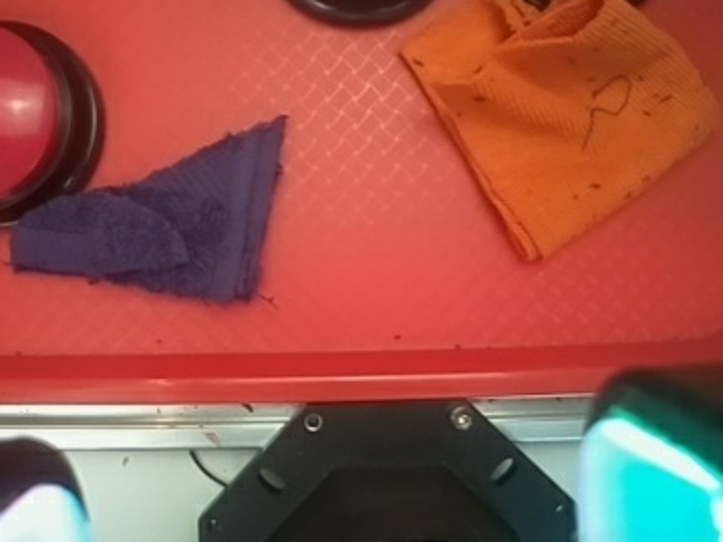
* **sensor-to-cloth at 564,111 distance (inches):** 10
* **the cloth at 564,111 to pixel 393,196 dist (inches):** 3
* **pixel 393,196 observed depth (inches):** 11
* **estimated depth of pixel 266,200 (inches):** 11
